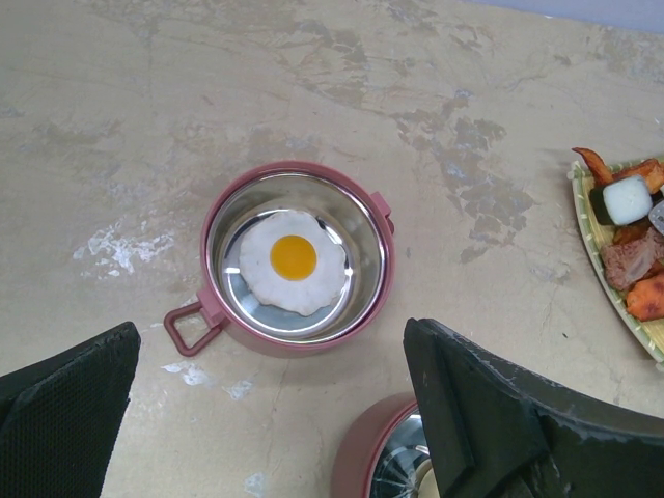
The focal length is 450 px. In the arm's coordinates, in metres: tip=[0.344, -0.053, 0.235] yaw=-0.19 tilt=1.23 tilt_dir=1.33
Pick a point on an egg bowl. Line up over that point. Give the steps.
Egg bowl: at (288, 186)
Spot straight below the gripper: (244, 385)
Offset right in the image ≈ 0.025 m
Offset up in the image ≈ 0.150 m
Image right, in the arm's axes = (cos(yaw), sin(yaw)) = (cos(-0.19), sin(-0.19)) = (0.982, -0.189)
Image up, in the arm's axes = (-sin(yaw), cos(yaw)) = (0.189, 0.982)
Move = offset right · image right + offset up · image up = 0.025 · (0.982, -0.189) + 0.150 · (0.189, 0.982) = (0.053, 0.143) m
New position = tip + move = (0.344, -0.053) + (0.053, 0.143) = (0.397, 0.090) m
Distance to move = √(0.053² + 0.143²) = 0.153 m
Lined up before moving (within 0.02 m)? 0.153 ≥ 0.02, so no
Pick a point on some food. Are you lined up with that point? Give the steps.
Food: at (661, 296)
Spot straight below the gripper: (244, 385)
Offset right in the image ≈ 0.378 m
Offset up in the image ≈ 0.083 m
Image right, in the arm's axes = (cos(yaw), sin(yaw)) = (cos(-0.19), sin(-0.19)) = (0.982, -0.189)
Image up, in the arm's axes = (-sin(yaw), cos(yaw)) = (0.189, 0.982)
Move = offset right · image right + offset up · image up = 0.378 · (0.982, -0.189) + 0.083 · (0.189, 0.982) = (0.387, 0.010) m
New position = tip + move = (0.344, -0.053) + (0.387, 0.010) = (0.731, -0.043) m
Distance to move = √(0.387² + 0.010²) = 0.387 m
Lined up (within 0.02 m)? 0.387 ≥ 0.02, so no
